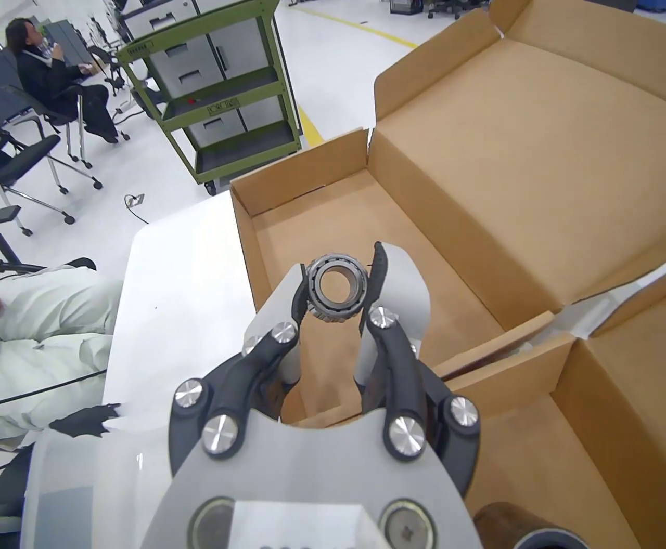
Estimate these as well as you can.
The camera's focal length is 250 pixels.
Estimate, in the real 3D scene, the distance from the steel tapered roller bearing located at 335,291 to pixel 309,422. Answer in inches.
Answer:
They're about 5.6 in apart.
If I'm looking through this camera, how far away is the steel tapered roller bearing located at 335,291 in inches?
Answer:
11.0 in, roughly.
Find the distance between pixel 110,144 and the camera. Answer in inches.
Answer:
Pixel 110,144 sits about 92.7 in away.
